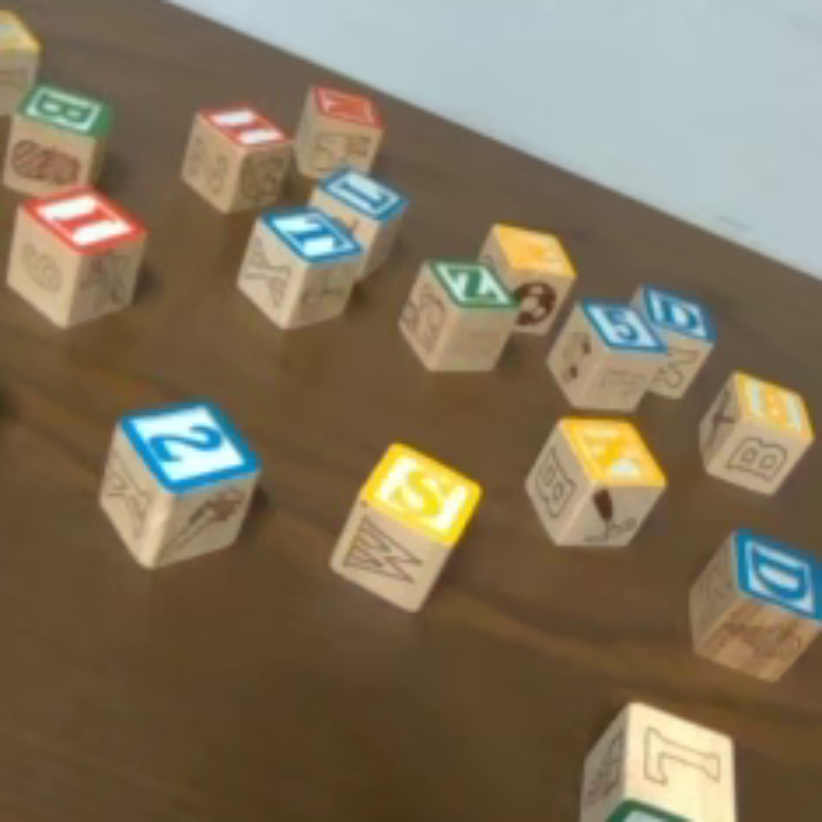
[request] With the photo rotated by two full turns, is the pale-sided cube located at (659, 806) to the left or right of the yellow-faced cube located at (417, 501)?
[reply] right
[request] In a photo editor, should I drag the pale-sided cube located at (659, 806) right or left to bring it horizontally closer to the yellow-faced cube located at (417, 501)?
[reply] left
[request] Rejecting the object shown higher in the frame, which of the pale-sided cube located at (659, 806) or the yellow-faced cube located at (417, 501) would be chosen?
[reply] the pale-sided cube
